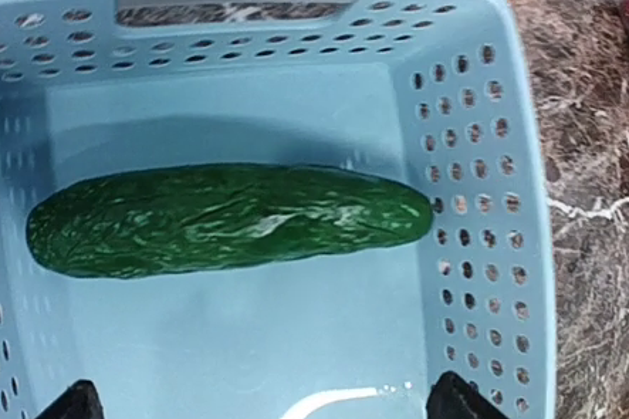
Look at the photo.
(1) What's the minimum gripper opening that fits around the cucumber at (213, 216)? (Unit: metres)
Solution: 0.039
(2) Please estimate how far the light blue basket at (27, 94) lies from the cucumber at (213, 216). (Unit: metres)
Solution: 0.096
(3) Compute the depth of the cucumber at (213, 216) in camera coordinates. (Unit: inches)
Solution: 6.7
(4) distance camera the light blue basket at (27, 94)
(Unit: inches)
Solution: 7.5
